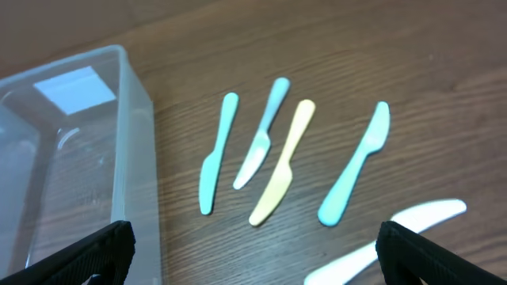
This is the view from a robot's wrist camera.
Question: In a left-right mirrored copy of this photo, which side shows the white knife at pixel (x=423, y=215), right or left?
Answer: left

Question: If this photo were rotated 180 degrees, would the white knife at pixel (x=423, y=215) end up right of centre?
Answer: no

